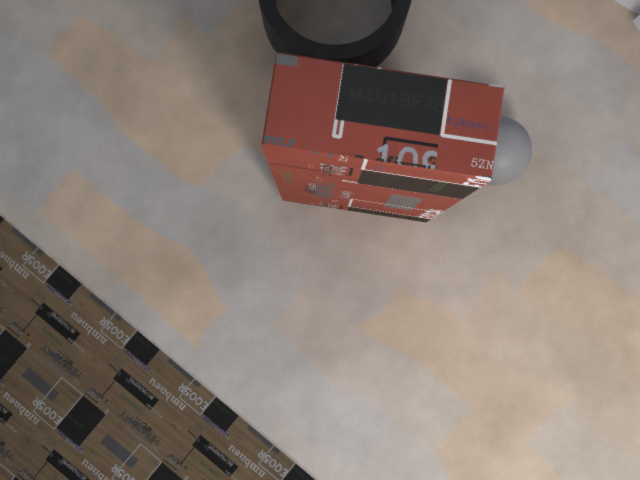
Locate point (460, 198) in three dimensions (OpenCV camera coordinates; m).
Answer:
(0.067, -0.020, 0.378)

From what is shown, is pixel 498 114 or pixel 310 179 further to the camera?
pixel 310 179

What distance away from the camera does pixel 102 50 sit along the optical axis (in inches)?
20.21

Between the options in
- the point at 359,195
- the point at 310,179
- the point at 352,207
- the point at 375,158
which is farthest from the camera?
the point at 352,207

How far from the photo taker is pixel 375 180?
362mm

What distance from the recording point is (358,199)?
441 mm

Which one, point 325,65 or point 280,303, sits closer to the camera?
point 325,65

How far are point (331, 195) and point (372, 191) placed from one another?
46mm

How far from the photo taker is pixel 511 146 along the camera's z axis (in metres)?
0.467

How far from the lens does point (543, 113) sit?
511 millimetres

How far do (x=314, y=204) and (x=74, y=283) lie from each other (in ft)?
2.974

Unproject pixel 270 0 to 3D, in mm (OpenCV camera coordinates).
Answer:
(-29, -141, 467)

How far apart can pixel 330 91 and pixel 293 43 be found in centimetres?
15.9

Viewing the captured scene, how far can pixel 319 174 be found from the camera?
370 mm

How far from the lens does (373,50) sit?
1.533 ft

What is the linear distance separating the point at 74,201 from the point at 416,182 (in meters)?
0.255

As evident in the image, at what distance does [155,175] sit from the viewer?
20.00 inches
